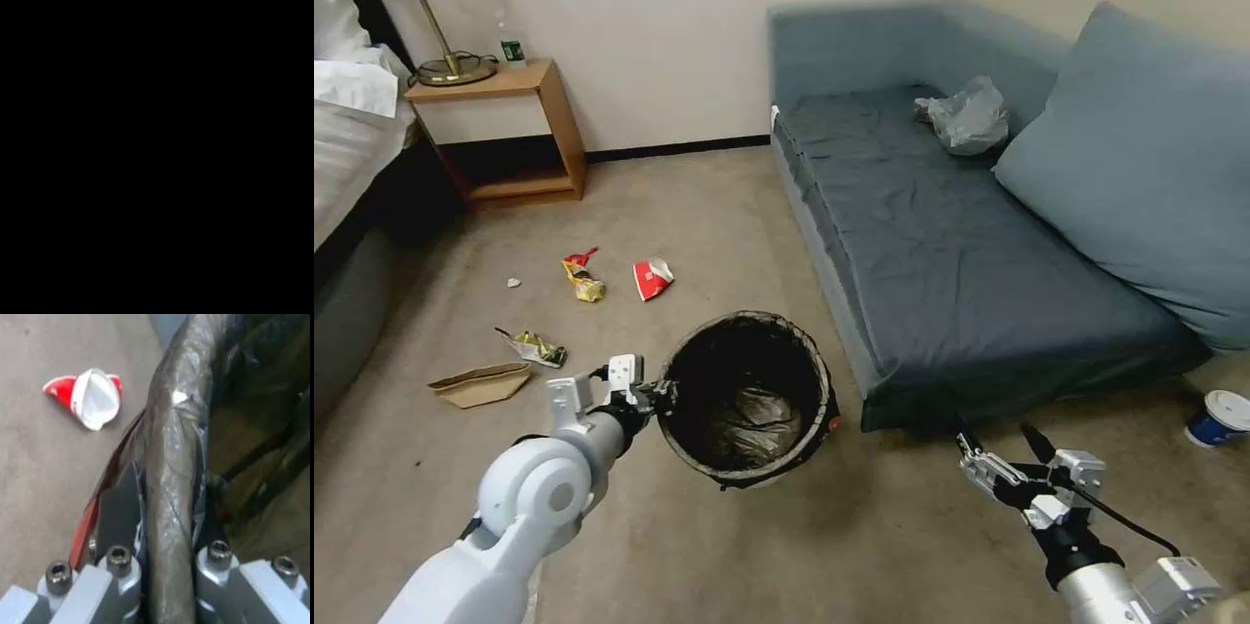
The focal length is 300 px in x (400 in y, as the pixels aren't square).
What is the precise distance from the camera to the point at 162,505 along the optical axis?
10.5 centimetres

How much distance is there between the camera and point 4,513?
421mm

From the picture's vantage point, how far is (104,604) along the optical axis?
0.255ft

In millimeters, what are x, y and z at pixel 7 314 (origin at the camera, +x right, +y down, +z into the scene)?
(-310, -244, 598)

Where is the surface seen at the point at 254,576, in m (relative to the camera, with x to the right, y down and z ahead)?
(0.027, 0.022, 0.086)

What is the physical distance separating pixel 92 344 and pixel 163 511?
0.627 meters

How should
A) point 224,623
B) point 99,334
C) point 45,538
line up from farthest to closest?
point 99,334 > point 45,538 > point 224,623

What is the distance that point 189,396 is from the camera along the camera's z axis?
0.121 m

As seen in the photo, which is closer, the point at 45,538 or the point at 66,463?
the point at 45,538

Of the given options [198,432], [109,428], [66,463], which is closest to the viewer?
[198,432]

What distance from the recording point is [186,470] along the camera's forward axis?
11.1 centimetres

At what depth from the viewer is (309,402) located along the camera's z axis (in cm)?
22.9

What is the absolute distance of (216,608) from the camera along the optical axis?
98mm

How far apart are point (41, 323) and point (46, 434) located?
0.232 meters

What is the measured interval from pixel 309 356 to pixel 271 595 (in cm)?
16.9

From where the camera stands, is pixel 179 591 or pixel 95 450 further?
pixel 95 450

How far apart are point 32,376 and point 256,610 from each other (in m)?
0.567

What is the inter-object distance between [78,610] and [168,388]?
74 mm

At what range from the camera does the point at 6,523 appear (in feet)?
1.364

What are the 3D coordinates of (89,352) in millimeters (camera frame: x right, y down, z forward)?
(-145, -195, 661)

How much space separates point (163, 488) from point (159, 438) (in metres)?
0.015

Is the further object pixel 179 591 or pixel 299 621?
pixel 179 591

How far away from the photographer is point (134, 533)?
10.5 centimetres
